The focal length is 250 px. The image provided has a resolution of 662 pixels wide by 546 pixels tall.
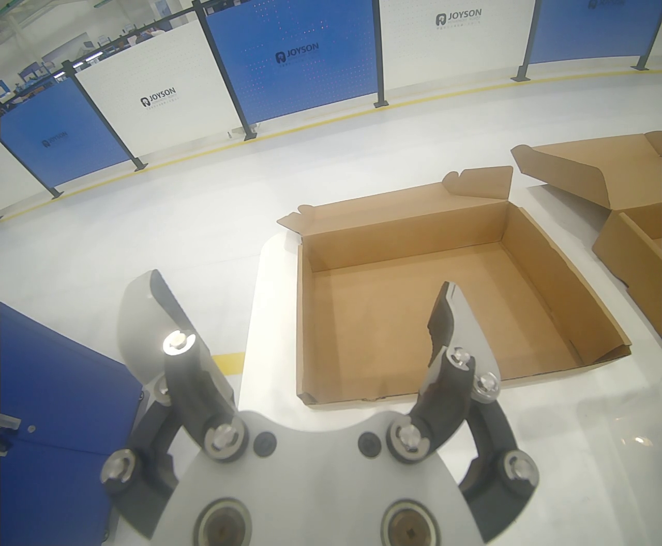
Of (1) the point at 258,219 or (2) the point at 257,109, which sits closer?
(1) the point at 258,219

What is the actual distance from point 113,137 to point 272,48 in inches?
85.89

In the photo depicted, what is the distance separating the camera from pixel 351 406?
0.279 metres

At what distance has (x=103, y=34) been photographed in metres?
2.219

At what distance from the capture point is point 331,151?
2.250 m

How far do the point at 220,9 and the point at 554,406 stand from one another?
129.91 inches

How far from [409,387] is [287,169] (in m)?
2.241

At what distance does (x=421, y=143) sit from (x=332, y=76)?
1.300 metres

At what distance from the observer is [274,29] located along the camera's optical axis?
215.2 centimetres

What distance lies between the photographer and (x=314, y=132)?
2.607 meters

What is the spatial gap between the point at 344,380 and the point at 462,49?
3406 millimetres

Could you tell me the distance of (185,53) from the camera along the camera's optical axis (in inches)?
88.63

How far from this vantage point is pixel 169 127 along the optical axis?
9.247ft

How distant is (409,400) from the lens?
26.9cm

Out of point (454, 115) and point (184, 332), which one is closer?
point (184, 332)

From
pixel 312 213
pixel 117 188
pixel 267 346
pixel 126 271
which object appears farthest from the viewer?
pixel 117 188

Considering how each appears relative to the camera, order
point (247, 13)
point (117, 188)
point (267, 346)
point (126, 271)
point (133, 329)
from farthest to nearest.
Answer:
point (117, 188) → point (247, 13) → point (126, 271) → point (267, 346) → point (133, 329)

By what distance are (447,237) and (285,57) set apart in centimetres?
290.9

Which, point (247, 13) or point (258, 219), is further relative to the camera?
point (247, 13)

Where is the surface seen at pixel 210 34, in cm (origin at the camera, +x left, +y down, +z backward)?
(102.9, -221.5, -215.1)

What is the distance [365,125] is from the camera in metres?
2.465

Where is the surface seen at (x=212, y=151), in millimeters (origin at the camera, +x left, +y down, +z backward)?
(1276, -1424, -2871)

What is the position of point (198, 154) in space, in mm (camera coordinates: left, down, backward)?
(1468, -1407, -2903)
